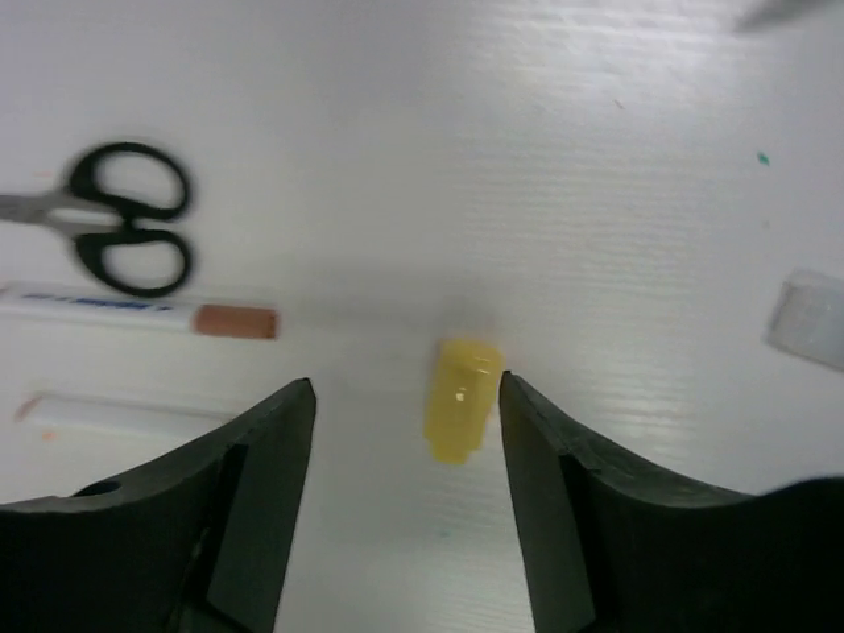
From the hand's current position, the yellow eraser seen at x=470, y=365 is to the right.
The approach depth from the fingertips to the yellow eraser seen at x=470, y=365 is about 3.4 centimetres.
